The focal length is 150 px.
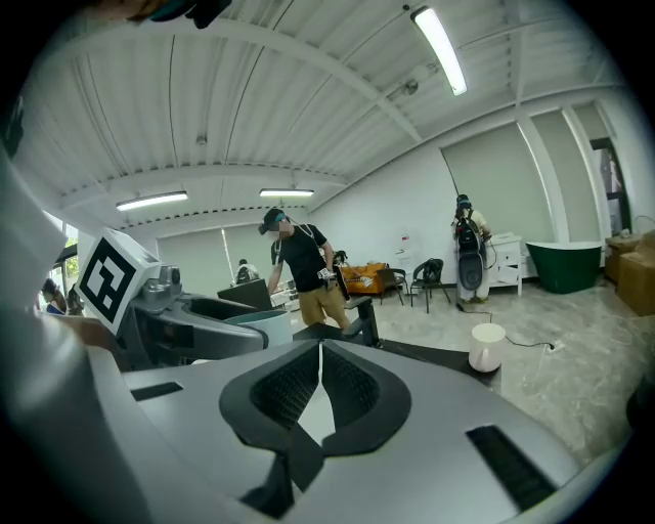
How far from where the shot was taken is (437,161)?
6.925 ft

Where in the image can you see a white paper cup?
[487,347]

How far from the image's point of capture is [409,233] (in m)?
2.817

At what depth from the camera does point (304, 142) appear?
199.4 centimetres

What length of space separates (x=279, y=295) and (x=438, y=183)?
4.421 m

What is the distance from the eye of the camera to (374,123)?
177.2 cm

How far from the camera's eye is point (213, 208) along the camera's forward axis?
3088 millimetres

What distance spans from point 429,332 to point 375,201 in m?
2.773

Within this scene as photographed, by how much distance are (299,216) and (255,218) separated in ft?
4.546

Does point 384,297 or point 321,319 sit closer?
point 321,319

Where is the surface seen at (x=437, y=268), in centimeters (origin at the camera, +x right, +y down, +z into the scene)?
(162.7, 9.0, 195.8)

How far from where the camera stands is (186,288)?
2869 mm

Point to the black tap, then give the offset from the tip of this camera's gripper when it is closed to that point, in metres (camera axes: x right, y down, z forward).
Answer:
(364, 314), offset (0.145, 0.131, 0.411)

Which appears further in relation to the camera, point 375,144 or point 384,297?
point 384,297

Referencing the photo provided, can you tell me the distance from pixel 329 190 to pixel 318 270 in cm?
324.6

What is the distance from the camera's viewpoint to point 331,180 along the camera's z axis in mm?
3133

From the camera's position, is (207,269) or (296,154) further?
(207,269)

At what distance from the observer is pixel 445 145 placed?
1916 mm

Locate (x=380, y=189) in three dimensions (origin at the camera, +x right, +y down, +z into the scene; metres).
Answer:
(1.186, -1.580, 3.071)
